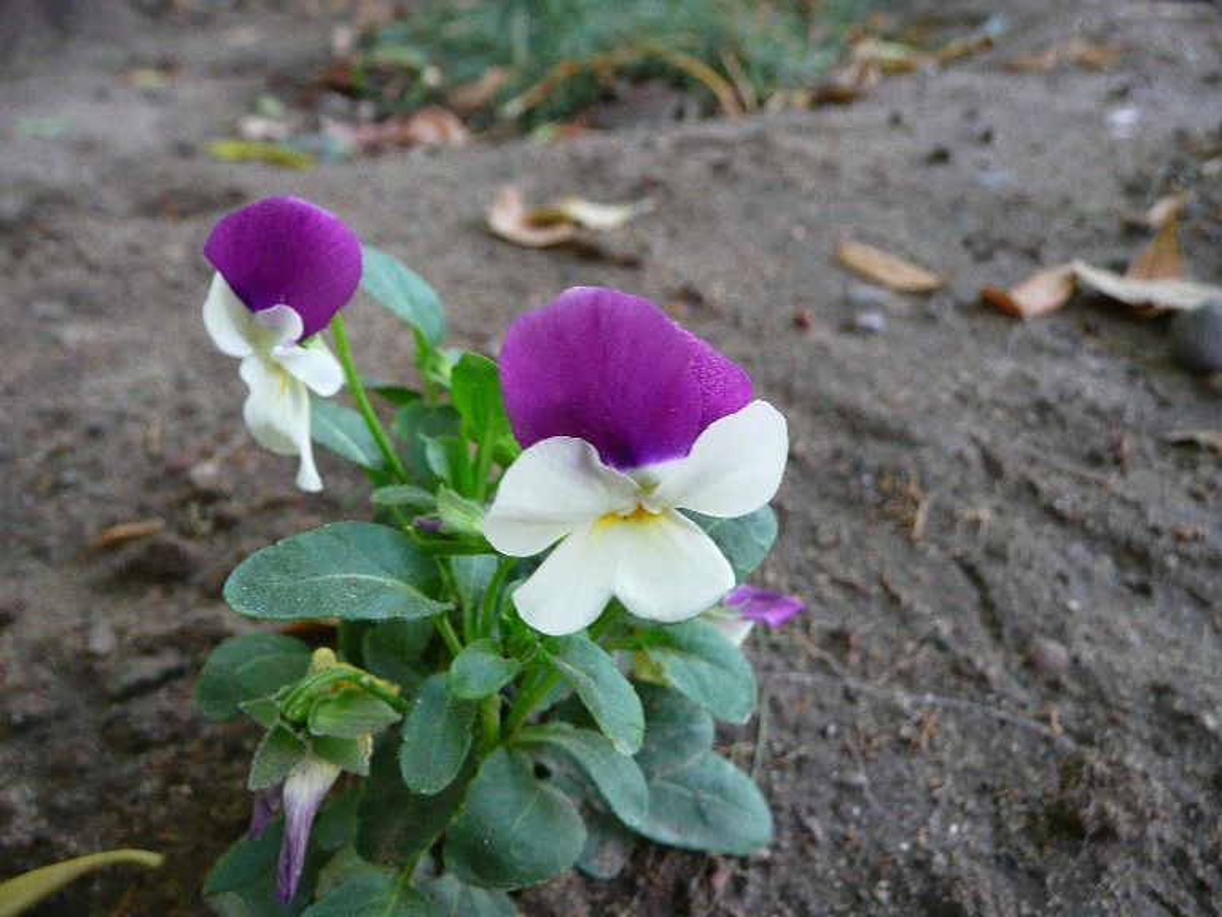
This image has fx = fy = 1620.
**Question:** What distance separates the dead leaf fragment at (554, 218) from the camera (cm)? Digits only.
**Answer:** 44.1

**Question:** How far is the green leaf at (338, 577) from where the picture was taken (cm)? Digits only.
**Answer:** 20.5

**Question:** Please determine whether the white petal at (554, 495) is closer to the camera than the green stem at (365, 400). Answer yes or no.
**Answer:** yes

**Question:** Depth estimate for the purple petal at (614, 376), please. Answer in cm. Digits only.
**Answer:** 18.2

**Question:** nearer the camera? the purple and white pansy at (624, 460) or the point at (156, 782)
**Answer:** purple and white pansy at (624, 460)

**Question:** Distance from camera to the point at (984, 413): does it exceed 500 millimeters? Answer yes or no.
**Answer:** no

